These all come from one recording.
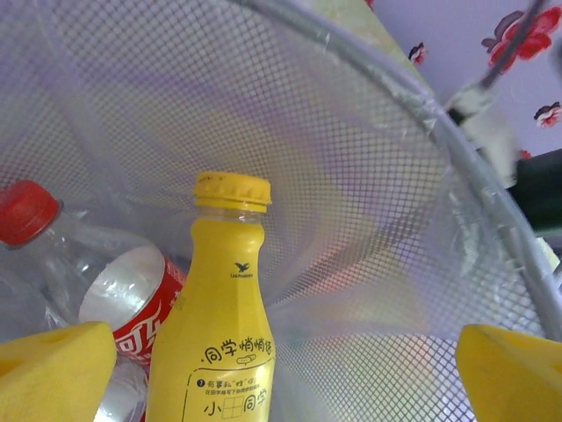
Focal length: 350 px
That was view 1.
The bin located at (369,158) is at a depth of 15cm.
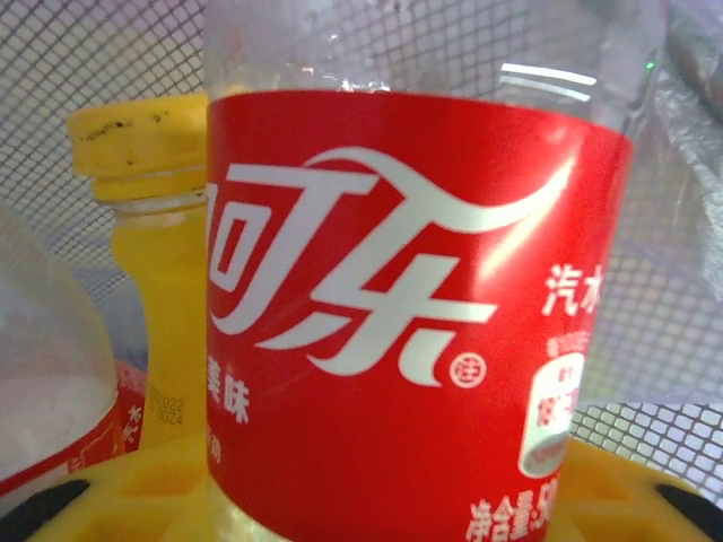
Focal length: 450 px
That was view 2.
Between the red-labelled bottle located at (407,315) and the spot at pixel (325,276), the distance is 1cm.
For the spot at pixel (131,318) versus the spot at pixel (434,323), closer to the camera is the spot at pixel (434,323).
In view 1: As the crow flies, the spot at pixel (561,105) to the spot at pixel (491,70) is 13cm.
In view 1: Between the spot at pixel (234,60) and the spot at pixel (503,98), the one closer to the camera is the spot at pixel (234,60).
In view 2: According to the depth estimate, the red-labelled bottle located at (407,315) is 5cm from the camera.
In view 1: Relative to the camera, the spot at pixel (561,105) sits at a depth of 58cm.
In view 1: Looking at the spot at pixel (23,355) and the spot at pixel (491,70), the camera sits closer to the spot at pixel (23,355).
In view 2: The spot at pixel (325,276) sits 5cm from the camera.
